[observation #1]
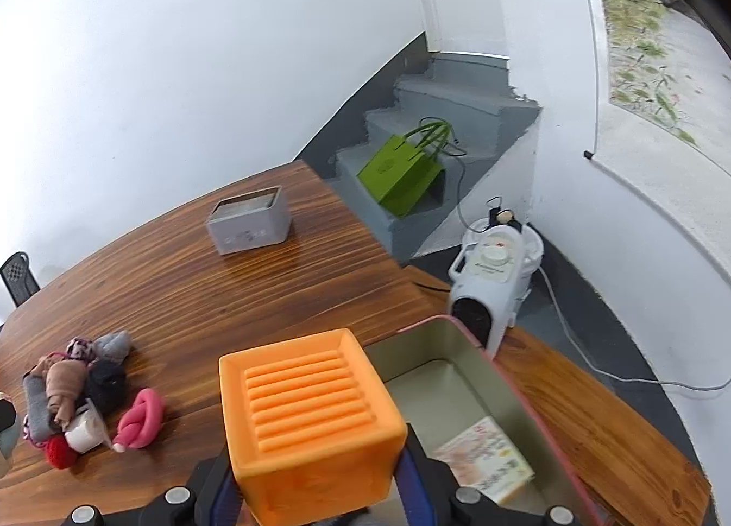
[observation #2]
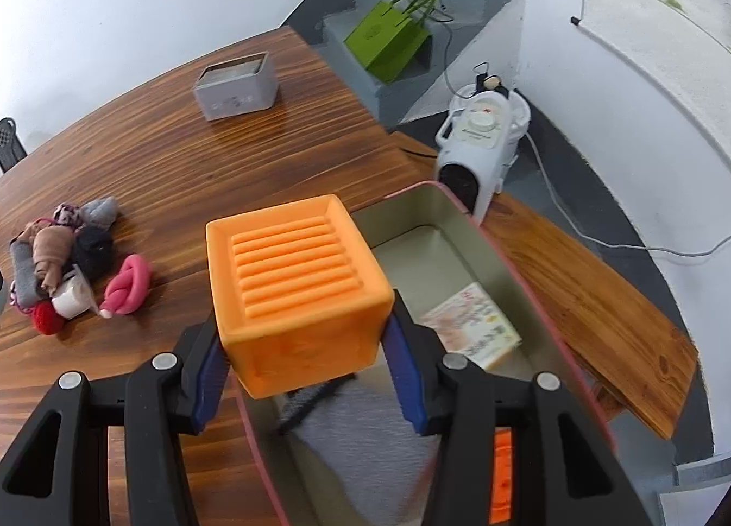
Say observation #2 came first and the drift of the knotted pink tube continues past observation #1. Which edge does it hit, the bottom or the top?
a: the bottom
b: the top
a: the bottom
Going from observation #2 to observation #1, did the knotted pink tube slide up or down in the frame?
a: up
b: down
b: down
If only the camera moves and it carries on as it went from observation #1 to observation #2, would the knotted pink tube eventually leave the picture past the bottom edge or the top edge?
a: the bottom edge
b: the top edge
b: the top edge
